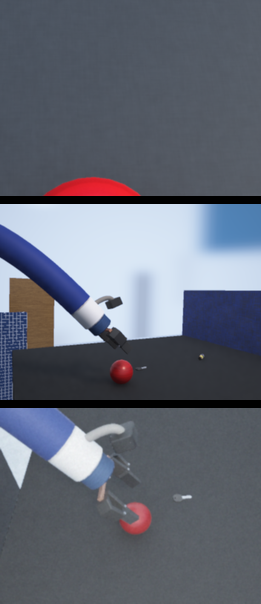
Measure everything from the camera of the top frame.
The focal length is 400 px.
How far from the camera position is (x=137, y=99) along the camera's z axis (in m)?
0.25

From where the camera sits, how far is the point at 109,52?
26.1 centimetres

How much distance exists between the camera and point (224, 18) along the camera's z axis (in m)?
0.29

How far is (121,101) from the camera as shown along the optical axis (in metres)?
0.25

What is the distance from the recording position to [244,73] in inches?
10.66

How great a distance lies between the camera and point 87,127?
235 mm
